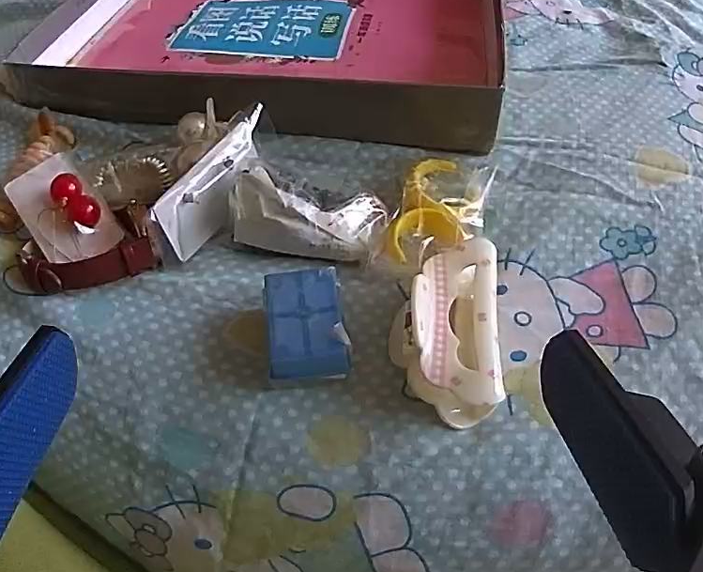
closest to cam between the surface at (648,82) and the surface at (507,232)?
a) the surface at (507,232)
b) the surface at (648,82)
a)
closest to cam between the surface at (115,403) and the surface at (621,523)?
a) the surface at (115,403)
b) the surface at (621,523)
b)
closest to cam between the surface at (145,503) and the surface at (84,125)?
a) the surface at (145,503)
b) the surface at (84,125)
a)
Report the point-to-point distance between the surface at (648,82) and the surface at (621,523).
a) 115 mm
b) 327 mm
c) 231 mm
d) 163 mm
b)
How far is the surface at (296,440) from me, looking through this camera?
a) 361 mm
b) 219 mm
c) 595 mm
b)
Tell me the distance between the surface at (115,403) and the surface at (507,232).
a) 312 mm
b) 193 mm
b)
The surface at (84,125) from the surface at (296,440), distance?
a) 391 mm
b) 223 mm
b)
